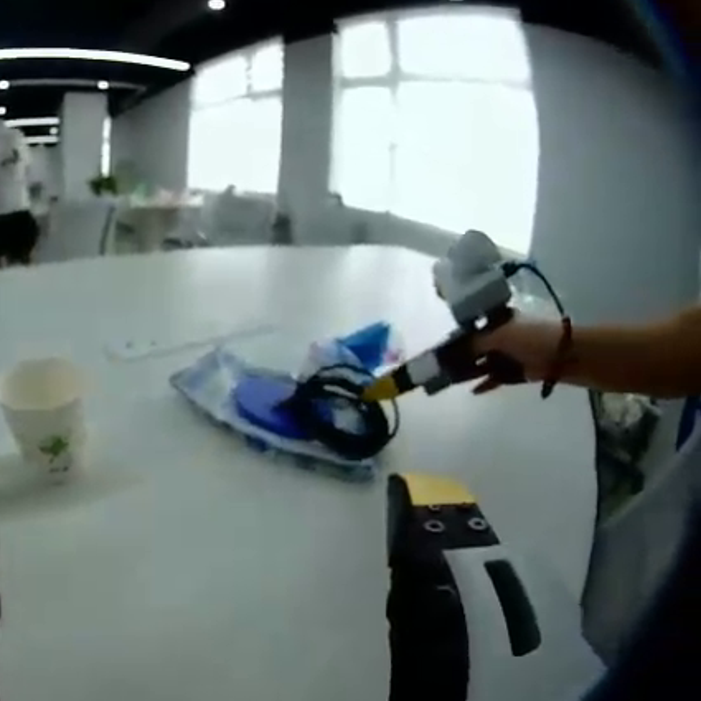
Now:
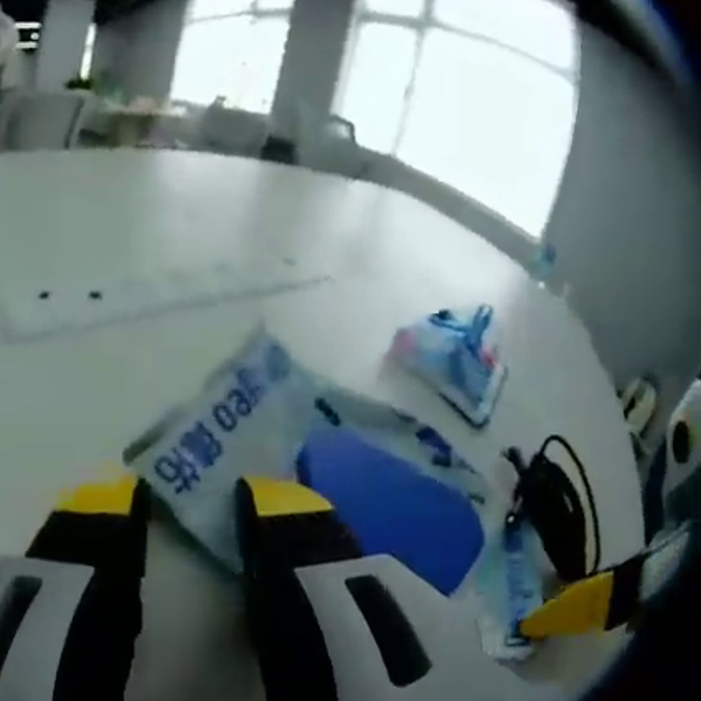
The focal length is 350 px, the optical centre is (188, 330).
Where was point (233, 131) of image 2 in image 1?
[245, 215]
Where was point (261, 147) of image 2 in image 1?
[271, 225]
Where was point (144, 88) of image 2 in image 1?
[163, 178]
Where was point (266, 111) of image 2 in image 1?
[273, 190]
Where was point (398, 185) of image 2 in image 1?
[398, 241]
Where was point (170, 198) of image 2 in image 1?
[188, 291]
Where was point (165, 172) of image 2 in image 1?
[185, 271]
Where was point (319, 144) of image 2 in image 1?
[311, 221]
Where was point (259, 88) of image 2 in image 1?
[264, 169]
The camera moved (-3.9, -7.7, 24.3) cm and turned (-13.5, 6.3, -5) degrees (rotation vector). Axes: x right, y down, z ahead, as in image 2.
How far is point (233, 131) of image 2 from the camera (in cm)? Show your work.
Match in image 1: (245, 215)
Lens distortion: too large to triangulate
Estimated depth ≈ 211.7 cm
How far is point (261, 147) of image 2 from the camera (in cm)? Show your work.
Match in image 1: (271, 225)
Lens distortion: too large to triangulate
Estimated depth ≈ 209.1 cm
